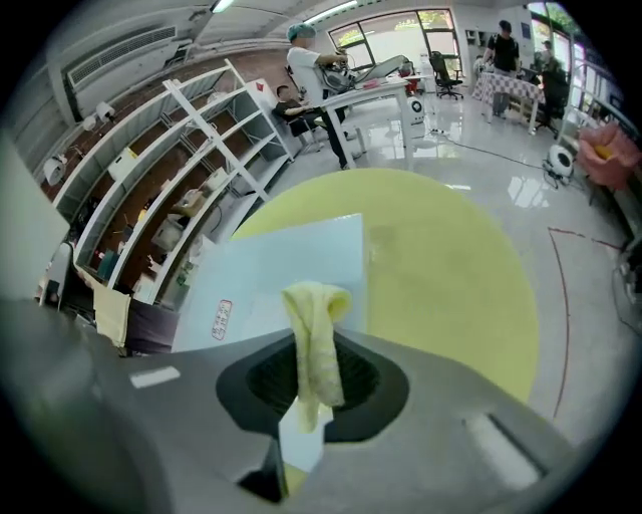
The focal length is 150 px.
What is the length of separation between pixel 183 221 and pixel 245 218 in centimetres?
79.5

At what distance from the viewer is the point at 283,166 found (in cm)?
246.4

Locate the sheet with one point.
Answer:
[270, 270]

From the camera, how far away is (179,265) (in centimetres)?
157.2

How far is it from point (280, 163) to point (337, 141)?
1275 millimetres

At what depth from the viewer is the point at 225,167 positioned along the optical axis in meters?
1.930

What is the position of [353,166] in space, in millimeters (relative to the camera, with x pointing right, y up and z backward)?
(324, 762, -1212)

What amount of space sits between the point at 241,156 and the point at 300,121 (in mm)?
1050

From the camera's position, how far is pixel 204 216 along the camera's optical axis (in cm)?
182.1

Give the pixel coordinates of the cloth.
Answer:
[315,337]

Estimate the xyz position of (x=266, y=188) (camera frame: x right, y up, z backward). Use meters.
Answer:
(-0.805, 1.025, -2.244)

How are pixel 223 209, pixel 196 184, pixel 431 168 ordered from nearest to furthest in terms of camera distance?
1. pixel 431 168
2. pixel 196 184
3. pixel 223 209

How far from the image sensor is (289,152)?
7.423 ft

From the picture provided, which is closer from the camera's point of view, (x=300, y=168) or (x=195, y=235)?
(x=195, y=235)

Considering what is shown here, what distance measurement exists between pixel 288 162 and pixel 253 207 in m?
1.137

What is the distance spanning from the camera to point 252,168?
234.1 centimetres

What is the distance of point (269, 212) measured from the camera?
35.9 centimetres

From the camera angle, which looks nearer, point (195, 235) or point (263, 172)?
point (195, 235)

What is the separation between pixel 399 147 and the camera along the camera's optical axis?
1.448 m
